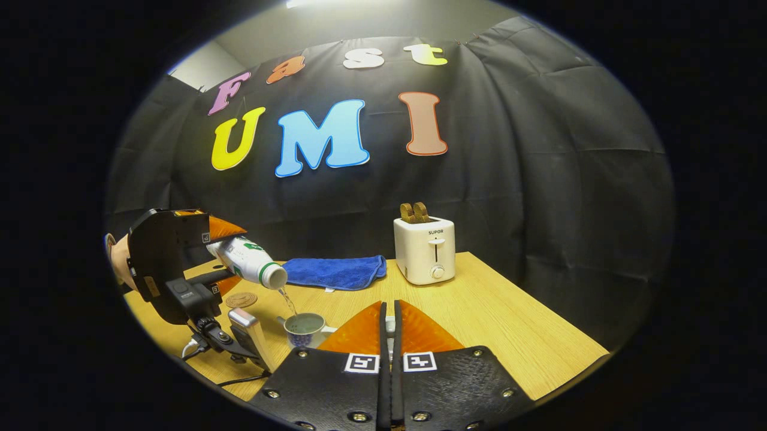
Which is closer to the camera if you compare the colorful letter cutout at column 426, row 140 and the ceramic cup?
ceramic cup

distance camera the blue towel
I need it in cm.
48.3

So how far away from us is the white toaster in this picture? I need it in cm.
42.3

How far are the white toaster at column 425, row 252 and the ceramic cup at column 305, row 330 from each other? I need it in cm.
30.9

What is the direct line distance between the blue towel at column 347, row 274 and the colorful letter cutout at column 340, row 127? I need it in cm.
56.4

